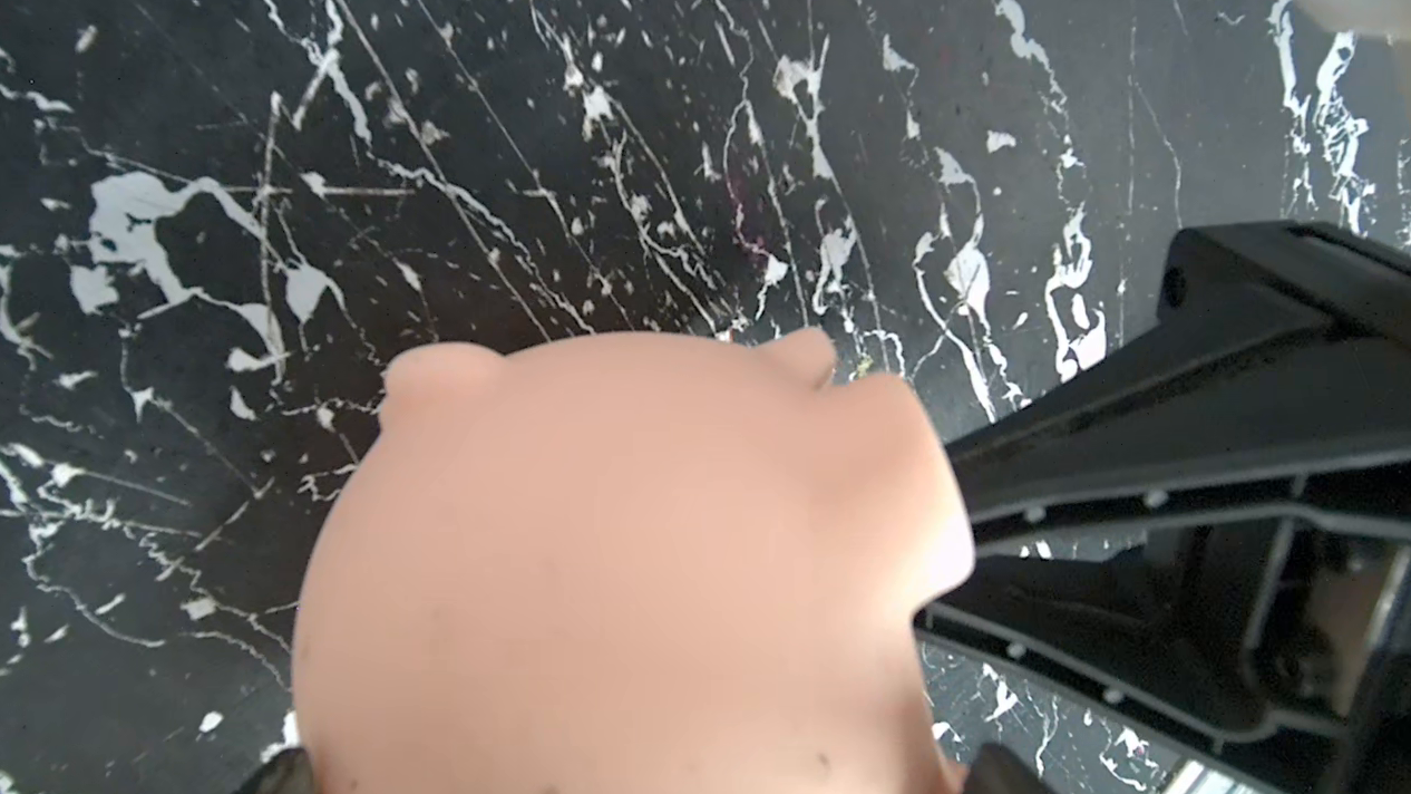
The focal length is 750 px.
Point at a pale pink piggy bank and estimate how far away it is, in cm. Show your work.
Pixel: (638, 544)
Endpoints: (295, 690), (923, 690)
Apparent span = 923 − 295 = 628 px
Physical span ≈ 7.8 cm
Distance = focal length × physical span / apparent span = 750 × 7.8 / 628 = 9.3 cm
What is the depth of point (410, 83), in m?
0.14
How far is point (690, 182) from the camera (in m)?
0.17
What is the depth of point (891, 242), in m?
0.20
